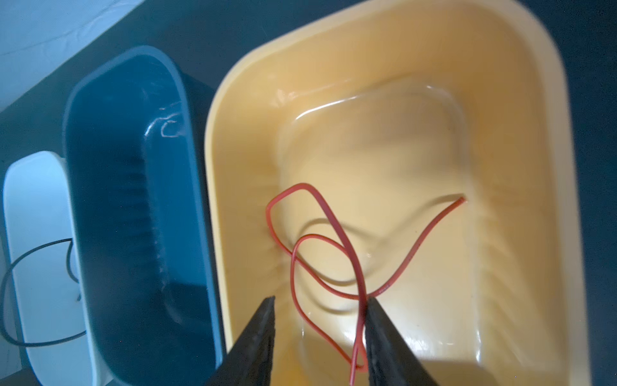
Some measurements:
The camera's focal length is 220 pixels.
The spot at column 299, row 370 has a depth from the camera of 18 cm.
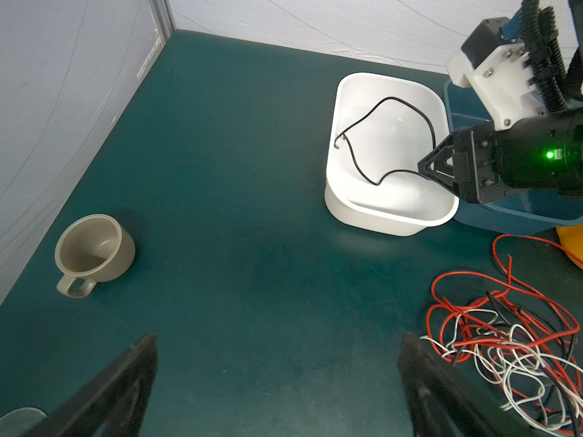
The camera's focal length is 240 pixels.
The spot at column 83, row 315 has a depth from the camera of 27 cm.
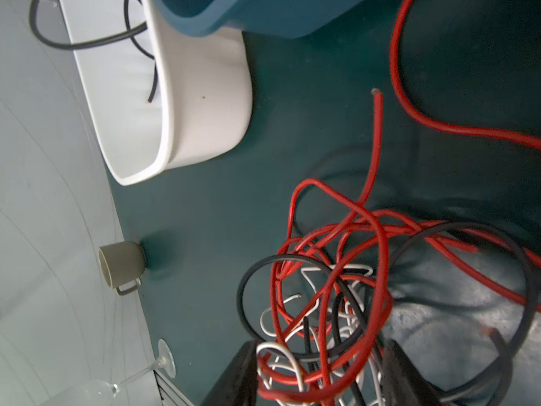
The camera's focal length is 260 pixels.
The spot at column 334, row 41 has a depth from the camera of 14 cm.
